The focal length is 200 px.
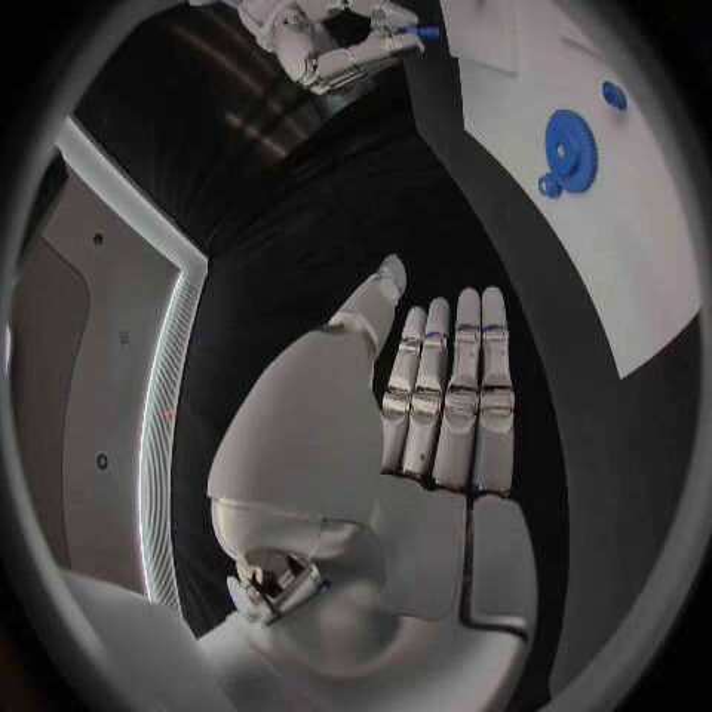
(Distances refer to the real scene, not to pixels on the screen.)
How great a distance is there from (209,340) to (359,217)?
1080 mm

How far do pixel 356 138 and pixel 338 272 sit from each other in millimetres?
793

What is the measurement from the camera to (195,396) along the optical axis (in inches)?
40.61

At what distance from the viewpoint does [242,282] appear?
1.086m

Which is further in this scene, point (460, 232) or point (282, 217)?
point (282, 217)

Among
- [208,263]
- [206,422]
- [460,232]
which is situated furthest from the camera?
[208,263]

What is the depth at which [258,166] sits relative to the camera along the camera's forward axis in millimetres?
1003

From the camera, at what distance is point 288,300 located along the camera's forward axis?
87.9cm

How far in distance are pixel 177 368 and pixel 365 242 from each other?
1428 mm

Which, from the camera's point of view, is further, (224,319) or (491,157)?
(224,319)

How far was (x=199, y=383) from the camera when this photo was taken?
1.038 m

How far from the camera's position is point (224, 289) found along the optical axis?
1.164 meters

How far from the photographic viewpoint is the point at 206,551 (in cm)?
68.4

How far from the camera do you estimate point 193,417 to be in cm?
99.2

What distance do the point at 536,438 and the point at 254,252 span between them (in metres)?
1.499

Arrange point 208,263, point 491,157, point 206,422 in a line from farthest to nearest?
point 208,263 > point 206,422 > point 491,157

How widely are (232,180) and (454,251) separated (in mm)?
1418

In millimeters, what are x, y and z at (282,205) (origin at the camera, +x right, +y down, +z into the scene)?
(-500, -801, 1142)

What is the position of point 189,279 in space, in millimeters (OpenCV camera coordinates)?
(-1372, -502, 1257)

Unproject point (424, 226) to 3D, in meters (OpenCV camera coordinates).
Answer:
(0.264, -0.415, 0.715)

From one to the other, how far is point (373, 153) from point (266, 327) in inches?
38.56

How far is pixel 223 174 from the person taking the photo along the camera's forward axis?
37.83 inches

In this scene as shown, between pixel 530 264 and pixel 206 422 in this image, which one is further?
pixel 206 422
